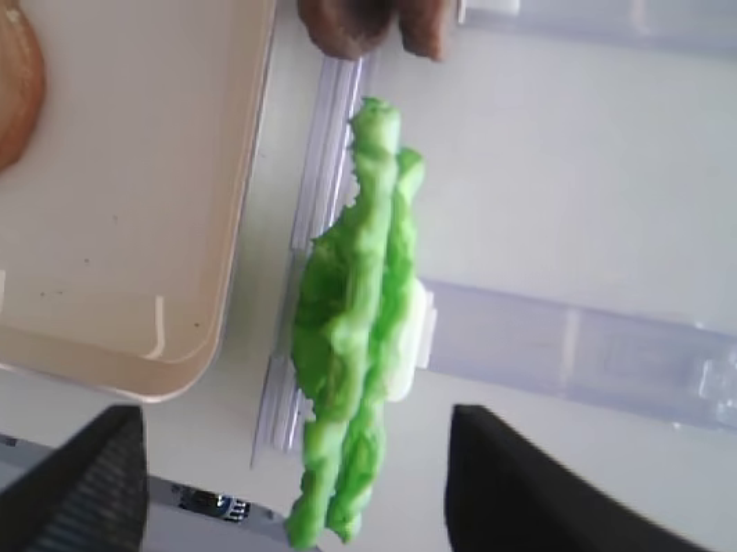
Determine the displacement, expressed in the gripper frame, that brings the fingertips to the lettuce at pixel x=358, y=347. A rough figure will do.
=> Right 1 centimeter, up 1 centimeter, forward 2 centimeters
